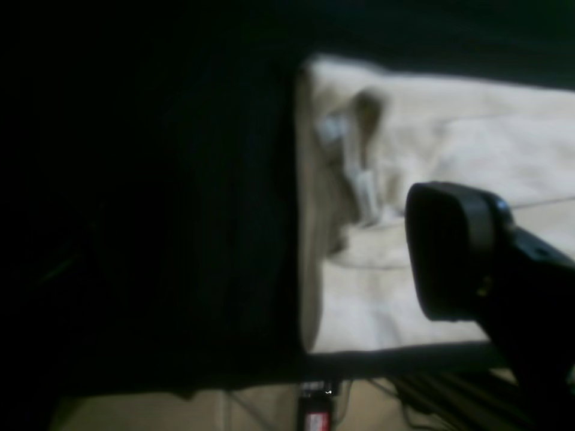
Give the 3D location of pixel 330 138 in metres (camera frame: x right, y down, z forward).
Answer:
(0.025, -0.044, 0.187)

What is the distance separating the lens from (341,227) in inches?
7.23

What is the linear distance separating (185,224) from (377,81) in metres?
0.146

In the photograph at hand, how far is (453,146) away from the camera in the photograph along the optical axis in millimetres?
221

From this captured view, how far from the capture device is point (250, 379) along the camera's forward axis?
0.562 feet

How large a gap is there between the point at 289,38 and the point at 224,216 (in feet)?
0.364

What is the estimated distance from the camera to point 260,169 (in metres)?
0.179

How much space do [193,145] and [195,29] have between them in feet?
0.207

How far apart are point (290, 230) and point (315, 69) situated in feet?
0.315

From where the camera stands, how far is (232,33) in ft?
0.593

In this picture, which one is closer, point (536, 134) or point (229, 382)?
point (229, 382)

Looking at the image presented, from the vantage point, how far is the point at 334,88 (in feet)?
0.629

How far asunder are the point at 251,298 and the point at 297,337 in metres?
0.033

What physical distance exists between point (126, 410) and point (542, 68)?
366mm

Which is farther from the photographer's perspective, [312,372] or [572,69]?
[572,69]

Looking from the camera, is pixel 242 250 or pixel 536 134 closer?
pixel 242 250

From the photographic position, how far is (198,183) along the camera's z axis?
170 millimetres

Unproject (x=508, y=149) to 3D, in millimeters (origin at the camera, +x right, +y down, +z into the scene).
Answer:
(164, -49, 237)

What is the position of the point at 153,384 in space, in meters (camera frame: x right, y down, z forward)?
(-0.066, 0.083, 0.160)

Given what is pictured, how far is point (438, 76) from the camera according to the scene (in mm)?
225

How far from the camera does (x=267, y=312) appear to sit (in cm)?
17.6
